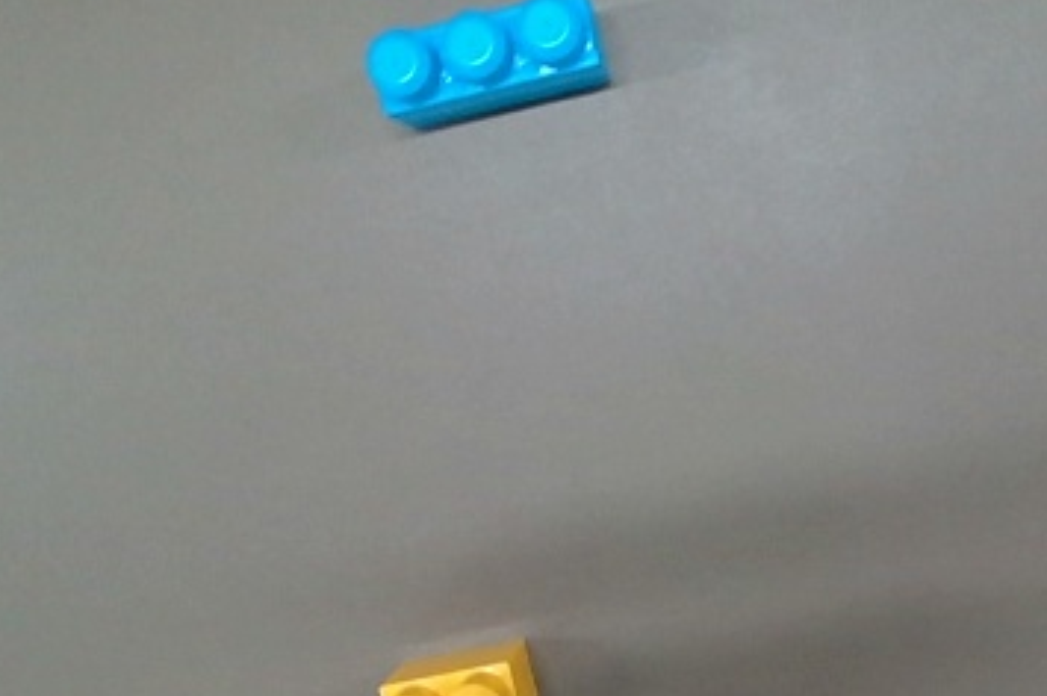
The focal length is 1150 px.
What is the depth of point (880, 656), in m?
0.549
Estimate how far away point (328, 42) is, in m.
0.515
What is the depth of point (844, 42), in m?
0.506
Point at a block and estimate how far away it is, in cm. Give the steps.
Position in the image: (488, 60)
Endpoints: (374, 88), (598, 33)
Size in pixels = √((598 − 374)² + (88 − 33)²) = 231 px
Real size ≈ 9.4 cm
Distance = focal length × real size ÷ size in pixels = 1150 × 9.4 ÷ 231 = 46.8 cm
